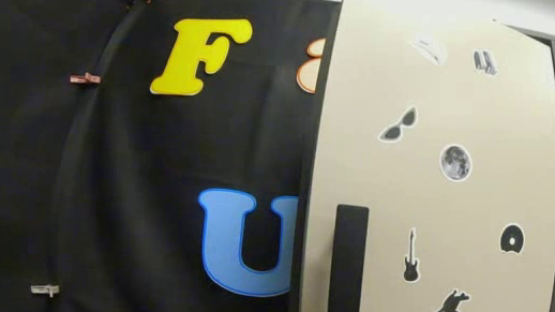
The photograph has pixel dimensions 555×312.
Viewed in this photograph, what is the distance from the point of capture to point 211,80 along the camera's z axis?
103.7 centimetres

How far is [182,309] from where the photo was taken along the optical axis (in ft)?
2.890

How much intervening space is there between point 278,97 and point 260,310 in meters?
0.687

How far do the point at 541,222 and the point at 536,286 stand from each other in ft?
0.334

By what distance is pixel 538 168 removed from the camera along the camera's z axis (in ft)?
1.161

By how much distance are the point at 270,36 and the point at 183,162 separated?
51.6 centimetres

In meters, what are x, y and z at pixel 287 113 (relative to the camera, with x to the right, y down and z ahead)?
(0.026, -0.141, 0.994)

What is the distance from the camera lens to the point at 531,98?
374mm

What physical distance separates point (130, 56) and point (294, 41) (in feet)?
1.883

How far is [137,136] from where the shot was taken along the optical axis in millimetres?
1008

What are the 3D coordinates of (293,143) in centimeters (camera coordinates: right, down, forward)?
(4.3, -4.1, 97.1)

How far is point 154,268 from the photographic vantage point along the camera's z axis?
3.000 feet

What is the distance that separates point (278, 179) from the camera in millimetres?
948

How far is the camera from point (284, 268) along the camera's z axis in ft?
2.899

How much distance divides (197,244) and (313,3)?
0.950 metres

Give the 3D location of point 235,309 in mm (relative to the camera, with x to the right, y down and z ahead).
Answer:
(-143, 469, 867)

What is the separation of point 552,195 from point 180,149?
3.005 ft

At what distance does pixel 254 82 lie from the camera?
102.6cm
